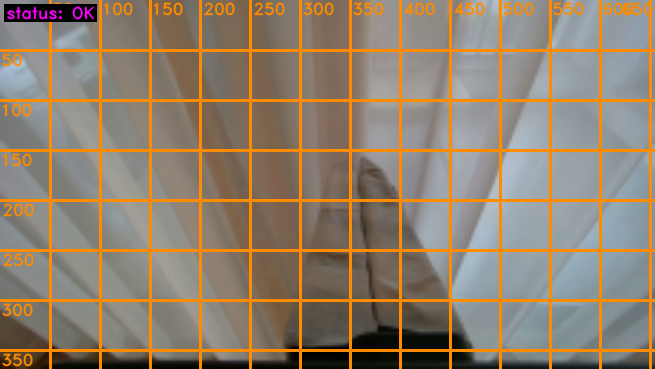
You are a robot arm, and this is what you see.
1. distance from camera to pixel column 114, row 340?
98.6 centimeters
